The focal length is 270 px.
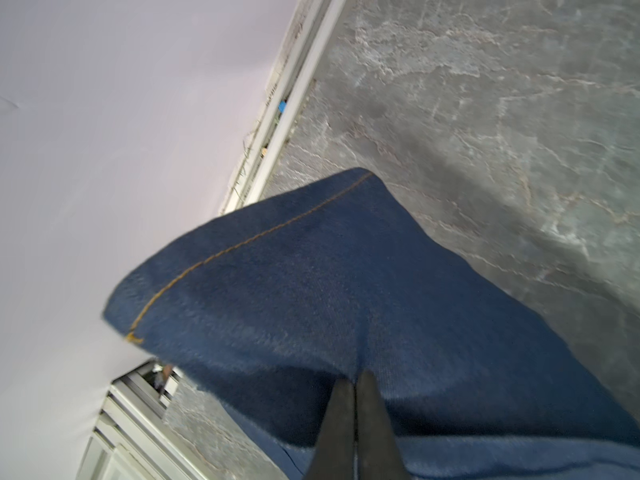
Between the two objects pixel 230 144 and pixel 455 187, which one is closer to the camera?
pixel 455 187

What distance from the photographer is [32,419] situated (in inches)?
11.70

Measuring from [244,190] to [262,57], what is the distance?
12.9 centimetres

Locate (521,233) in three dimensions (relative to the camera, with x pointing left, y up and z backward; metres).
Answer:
(-0.144, 0.005, -0.178)

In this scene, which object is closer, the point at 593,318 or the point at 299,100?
the point at 593,318

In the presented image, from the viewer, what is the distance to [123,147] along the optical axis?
0.702ft

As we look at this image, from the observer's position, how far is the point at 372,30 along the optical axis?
202 mm

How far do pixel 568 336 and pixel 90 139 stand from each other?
35.1 cm

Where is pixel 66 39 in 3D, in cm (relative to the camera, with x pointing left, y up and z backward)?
(13.6, 10.2, -16.1)

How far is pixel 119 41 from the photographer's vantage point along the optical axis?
0.177 metres

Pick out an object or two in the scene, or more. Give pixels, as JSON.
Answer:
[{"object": "trousers", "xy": [293, 291]}]

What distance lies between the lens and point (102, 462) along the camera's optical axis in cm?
39.1

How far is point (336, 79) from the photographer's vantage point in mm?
216

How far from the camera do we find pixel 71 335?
0.275 meters

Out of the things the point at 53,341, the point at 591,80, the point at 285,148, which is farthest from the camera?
the point at 53,341

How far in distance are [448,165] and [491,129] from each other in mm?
36

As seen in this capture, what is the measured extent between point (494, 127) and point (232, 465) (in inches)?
15.59

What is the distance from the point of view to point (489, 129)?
179 millimetres
